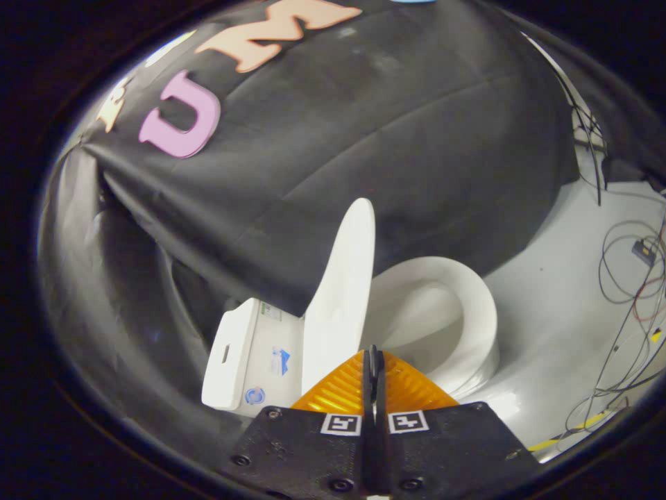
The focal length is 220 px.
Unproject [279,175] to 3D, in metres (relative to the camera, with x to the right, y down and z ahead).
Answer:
(-0.121, -0.182, 0.449)

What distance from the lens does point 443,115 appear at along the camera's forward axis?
12.51 inches

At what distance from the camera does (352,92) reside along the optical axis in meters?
0.324

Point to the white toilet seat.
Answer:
(474,306)

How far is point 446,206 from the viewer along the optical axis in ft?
1.424

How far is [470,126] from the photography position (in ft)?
1.037

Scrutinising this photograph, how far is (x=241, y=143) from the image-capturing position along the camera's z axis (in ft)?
1.351

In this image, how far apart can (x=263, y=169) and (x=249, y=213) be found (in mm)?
129

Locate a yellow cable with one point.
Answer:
(573, 430)

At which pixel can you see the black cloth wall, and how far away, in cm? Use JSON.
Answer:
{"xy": [372, 139], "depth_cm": 37.7}

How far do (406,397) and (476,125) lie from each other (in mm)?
505

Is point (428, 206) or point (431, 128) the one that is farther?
point (428, 206)

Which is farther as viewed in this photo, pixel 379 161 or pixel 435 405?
pixel 379 161

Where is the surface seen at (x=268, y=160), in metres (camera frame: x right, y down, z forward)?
(-0.147, -0.216, 0.432)

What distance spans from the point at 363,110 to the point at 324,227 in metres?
0.304

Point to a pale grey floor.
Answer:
[551, 327]

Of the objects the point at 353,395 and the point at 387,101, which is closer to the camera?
the point at 353,395

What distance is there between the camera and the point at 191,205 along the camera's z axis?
1.686ft

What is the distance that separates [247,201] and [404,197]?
36.0 centimetres

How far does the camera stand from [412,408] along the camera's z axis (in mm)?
68

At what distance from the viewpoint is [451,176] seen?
1.285 ft
